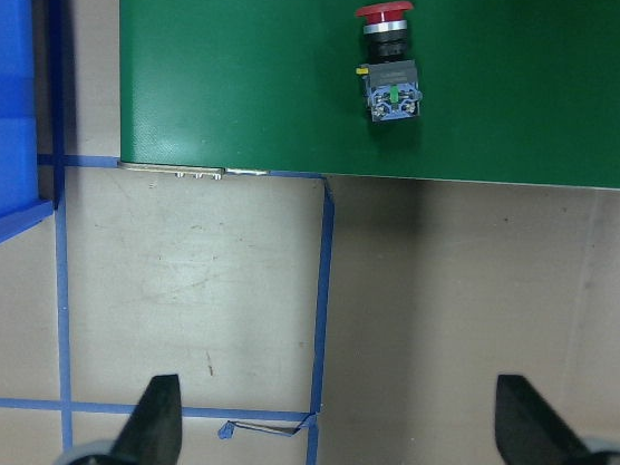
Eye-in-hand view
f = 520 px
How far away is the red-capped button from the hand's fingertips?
The Euclidean distance from the gripper fingertips to the red-capped button is 27.4 cm.
